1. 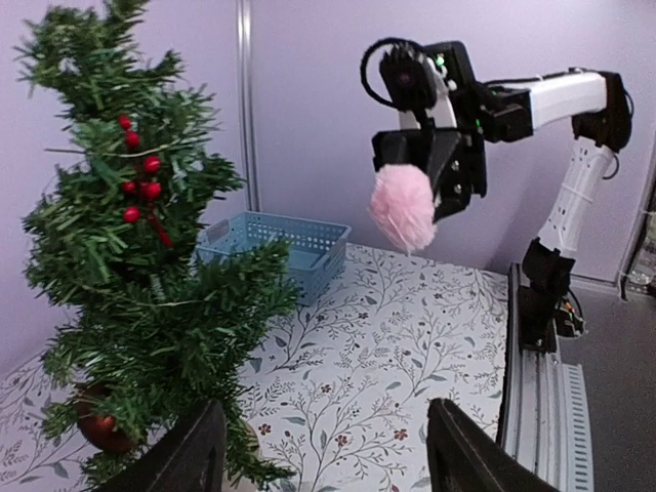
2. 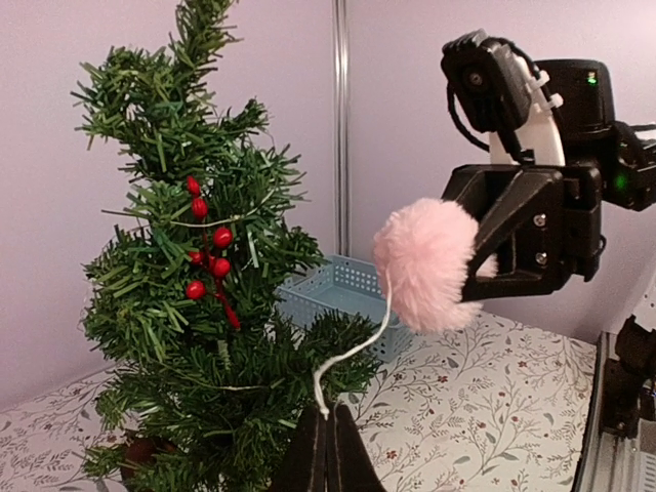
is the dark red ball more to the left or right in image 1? left
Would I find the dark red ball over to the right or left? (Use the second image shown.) left
